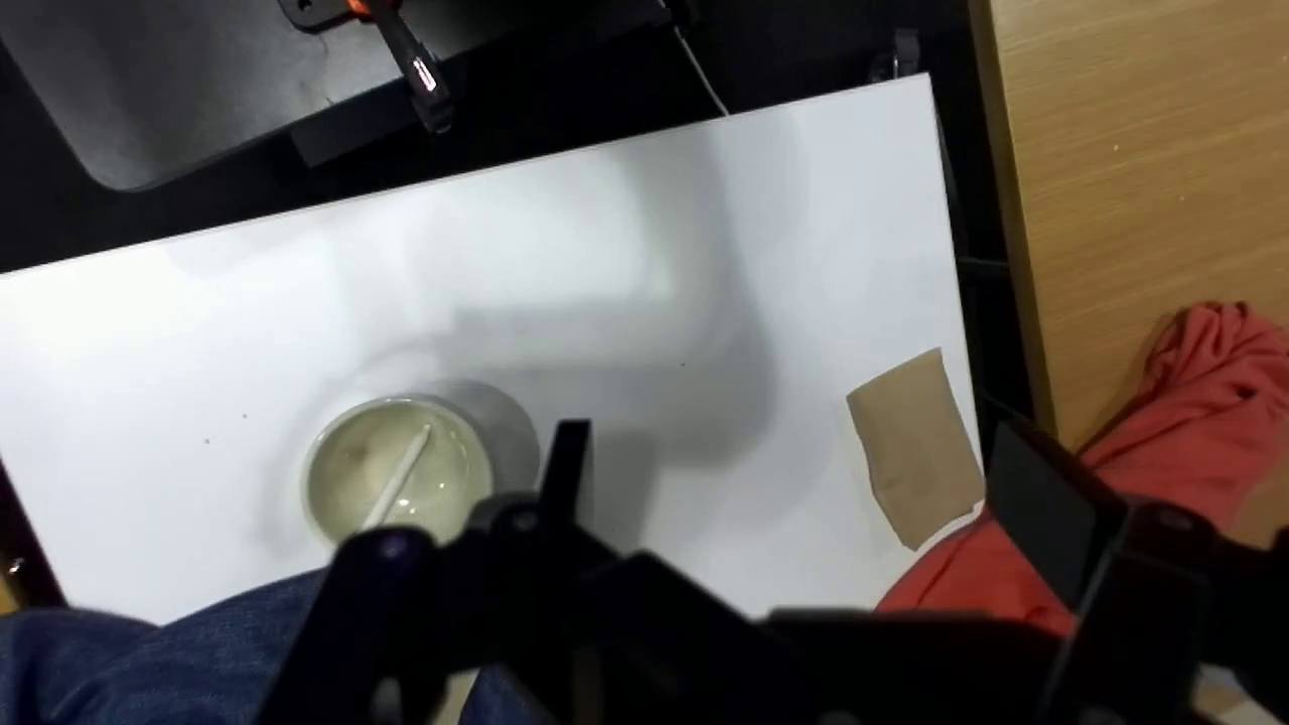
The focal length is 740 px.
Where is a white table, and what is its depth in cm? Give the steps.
Location: (704, 302)
Endpoints: (31, 520), (963, 327)
Apparent size = sqrt((963 - 31)**2 + (520 - 327)**2) = 952 px
Actual size ~ 75.8 cm
Depth = focal length * actual size / apparent size = 740 * 75.8 / 952 = 58.9 cm
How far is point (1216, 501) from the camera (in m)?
0.653
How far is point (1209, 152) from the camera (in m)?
0.647
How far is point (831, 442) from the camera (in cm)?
67.7
